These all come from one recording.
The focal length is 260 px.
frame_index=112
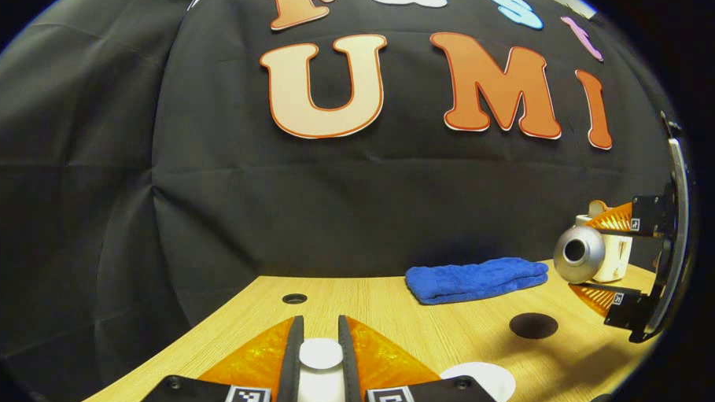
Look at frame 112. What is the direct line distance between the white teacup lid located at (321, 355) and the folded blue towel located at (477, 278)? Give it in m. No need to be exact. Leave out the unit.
0.53
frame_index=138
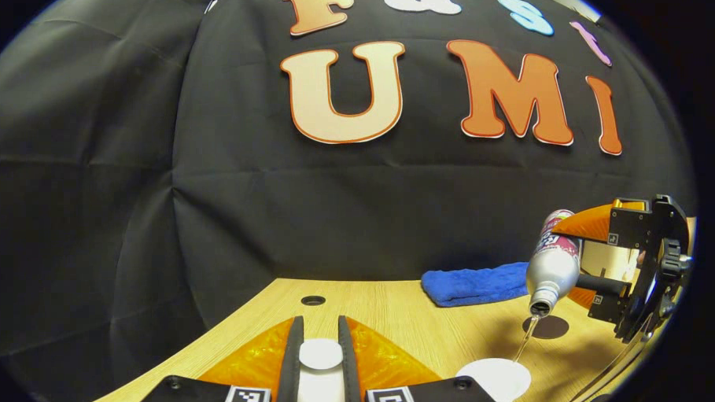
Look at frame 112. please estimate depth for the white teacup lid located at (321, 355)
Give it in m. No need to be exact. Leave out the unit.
0.09
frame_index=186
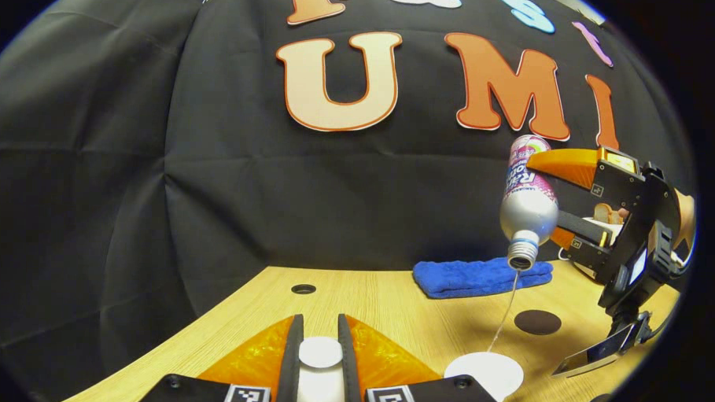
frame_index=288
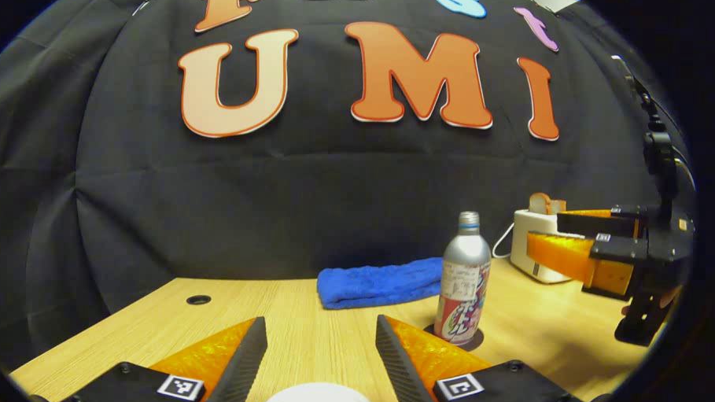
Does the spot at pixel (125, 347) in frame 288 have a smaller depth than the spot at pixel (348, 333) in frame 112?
no
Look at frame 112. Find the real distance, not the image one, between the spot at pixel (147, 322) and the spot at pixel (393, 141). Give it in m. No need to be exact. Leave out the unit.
0.80
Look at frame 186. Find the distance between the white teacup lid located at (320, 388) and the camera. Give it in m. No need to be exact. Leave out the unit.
0.07
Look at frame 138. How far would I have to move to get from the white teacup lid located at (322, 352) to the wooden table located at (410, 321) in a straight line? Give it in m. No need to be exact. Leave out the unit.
0.39
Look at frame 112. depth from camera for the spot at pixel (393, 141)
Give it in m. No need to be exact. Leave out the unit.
0.57
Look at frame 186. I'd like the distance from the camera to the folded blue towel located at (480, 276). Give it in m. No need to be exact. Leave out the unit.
0.52
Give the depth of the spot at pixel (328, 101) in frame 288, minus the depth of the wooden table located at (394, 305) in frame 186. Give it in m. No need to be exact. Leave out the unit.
0.08
